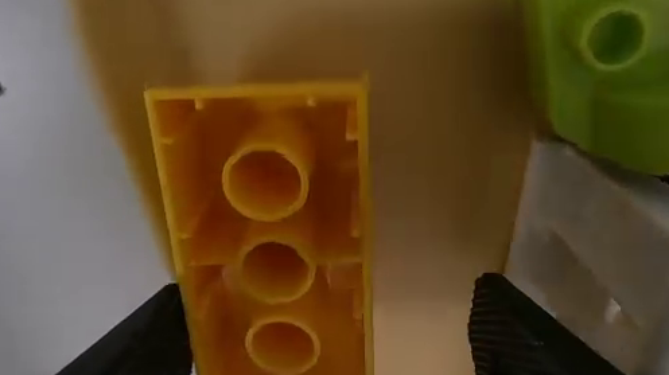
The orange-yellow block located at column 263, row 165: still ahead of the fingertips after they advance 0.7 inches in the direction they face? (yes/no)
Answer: No
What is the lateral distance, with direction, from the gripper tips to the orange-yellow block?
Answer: 0.5 inches to the left
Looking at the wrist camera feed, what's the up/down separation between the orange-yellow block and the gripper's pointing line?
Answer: 1.0 inches up
